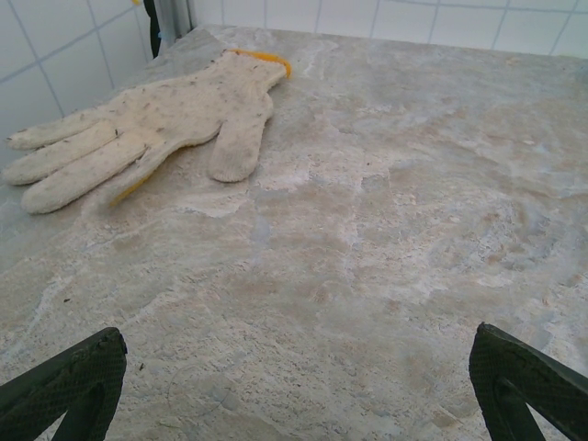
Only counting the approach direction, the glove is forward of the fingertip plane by 204 mm.
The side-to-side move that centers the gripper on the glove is 103 mm left.
